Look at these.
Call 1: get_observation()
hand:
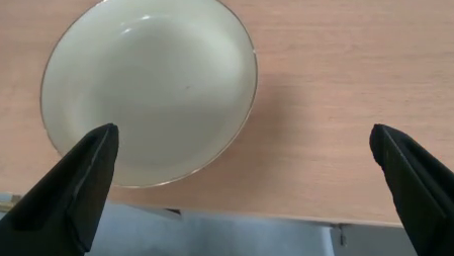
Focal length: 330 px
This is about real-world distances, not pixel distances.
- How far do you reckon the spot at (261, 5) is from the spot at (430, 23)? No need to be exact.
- 14 centimetres.
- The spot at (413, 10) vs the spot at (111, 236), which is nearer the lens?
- The spot at (413, 10).
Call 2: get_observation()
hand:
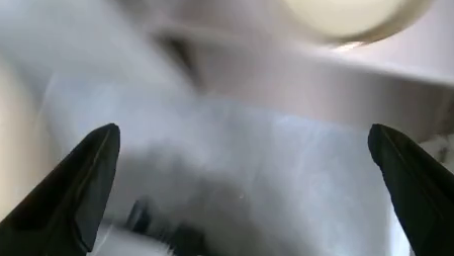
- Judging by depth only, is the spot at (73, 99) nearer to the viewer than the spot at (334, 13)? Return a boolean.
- False
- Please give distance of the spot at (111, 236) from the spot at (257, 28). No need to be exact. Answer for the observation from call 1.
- 88 centimetres.
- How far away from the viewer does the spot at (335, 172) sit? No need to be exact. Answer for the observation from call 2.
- 71 centimetres.
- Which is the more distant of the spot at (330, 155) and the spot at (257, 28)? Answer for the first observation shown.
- The spot at (257, 28).
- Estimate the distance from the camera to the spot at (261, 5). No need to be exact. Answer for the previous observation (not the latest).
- 30 centimetres.
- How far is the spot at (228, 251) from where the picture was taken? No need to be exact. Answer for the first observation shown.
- 93 centimetres.
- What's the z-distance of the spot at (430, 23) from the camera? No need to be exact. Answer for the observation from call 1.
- 28 centimetres.
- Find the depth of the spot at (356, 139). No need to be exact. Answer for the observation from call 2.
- 71 centimetres.
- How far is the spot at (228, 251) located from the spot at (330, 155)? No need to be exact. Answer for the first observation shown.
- 76 centimetres.
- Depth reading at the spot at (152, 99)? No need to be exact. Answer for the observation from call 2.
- 78 centimetres.
